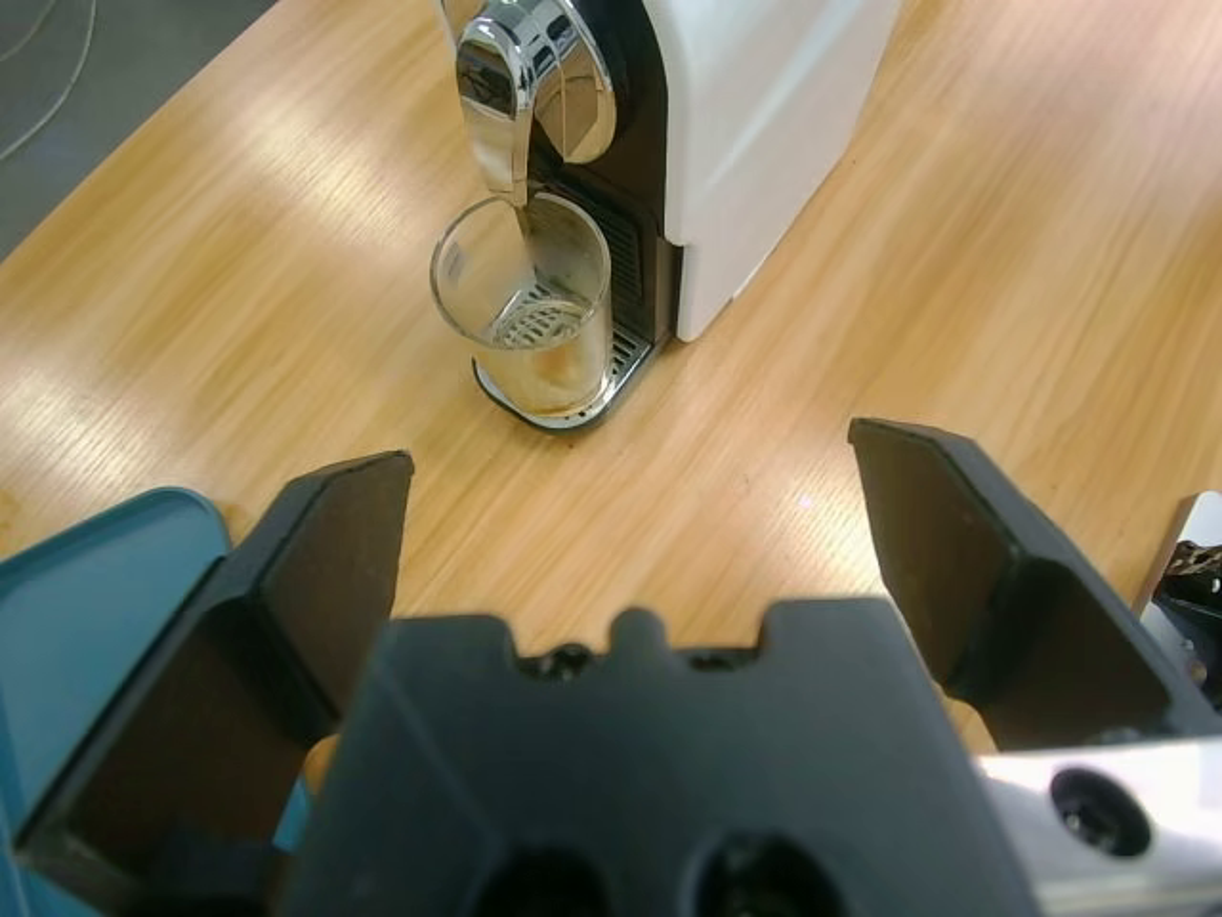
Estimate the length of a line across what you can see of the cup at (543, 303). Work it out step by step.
Actual span ≈ 7.3 cm
Edges: (438, 307), (610, 302)
Span in the image = √((610 - 438)² + (307 - 302)²) = 172 px
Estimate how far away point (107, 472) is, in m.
0.327
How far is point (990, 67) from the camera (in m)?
0.379
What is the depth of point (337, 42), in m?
0.402
